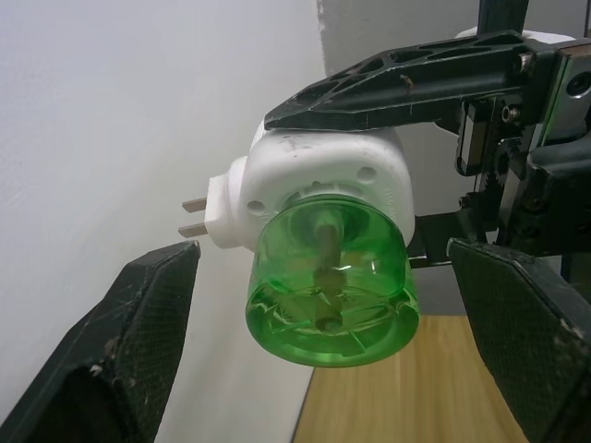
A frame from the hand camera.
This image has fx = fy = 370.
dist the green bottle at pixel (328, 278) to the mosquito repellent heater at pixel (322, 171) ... 2.8cm
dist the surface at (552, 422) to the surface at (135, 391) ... 7.3cm
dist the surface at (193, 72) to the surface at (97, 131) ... 10.3cm
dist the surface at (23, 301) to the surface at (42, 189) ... 4.3cm
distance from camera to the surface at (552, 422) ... 6.2cm
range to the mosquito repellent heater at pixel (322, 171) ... 9.5cm
